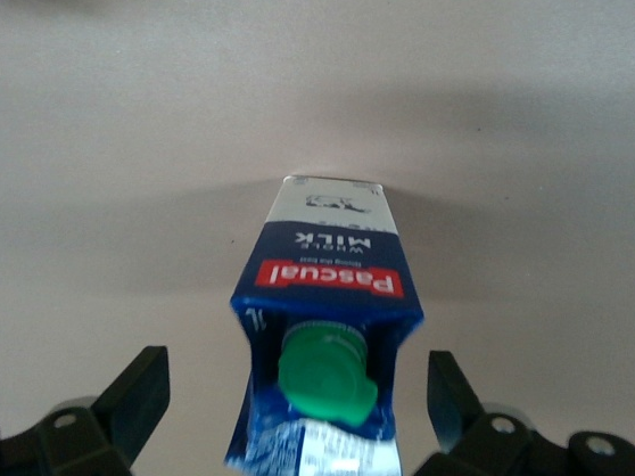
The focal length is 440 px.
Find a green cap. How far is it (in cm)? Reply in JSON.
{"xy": [327, 385], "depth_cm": 15.0}
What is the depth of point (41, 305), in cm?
37.4
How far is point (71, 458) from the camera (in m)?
0.087
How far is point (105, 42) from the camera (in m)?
0.310
